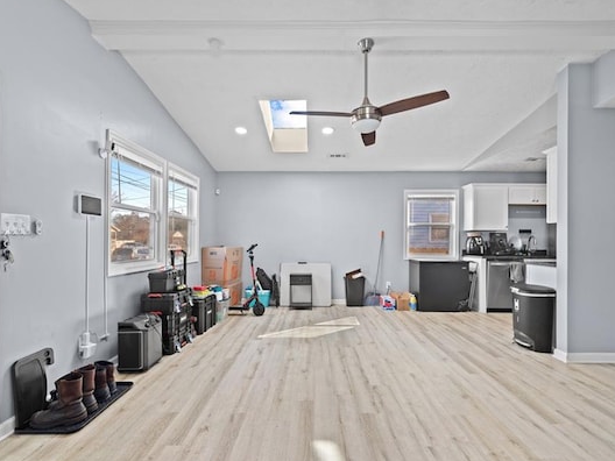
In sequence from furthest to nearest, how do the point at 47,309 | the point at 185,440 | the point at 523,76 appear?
the point at 523,76, the point at 47,309, the point at 185,440

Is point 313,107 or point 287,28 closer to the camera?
point 287,28

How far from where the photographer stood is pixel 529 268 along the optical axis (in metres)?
4.10

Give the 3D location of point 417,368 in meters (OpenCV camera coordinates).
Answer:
(0.98, 1.23, 3.15)

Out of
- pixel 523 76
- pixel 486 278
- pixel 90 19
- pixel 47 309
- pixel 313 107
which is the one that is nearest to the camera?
pixel 47 309

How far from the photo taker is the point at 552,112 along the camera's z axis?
388 cm

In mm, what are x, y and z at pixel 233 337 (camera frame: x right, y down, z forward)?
(-882, 1280, 4267)

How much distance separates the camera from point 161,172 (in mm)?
4291

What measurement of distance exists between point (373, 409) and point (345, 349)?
1.37 m

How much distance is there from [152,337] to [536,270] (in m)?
4.08

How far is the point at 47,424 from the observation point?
2097mm

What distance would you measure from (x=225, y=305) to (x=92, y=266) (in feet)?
8.38

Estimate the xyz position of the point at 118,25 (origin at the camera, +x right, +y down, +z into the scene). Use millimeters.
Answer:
(-1498, -1627, 2892)

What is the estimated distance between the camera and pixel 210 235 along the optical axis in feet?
20.7

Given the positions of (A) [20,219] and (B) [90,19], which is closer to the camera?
(A) [20,219]

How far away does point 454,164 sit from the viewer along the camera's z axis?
243 inches

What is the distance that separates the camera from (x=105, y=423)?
218 cm

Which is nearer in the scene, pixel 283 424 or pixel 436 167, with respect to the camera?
pixel 283 424

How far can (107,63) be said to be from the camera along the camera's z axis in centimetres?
316

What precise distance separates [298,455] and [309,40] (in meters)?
2.98

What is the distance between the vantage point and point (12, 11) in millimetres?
2175

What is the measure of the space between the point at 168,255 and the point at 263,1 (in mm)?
3043

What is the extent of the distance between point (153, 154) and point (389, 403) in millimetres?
3445
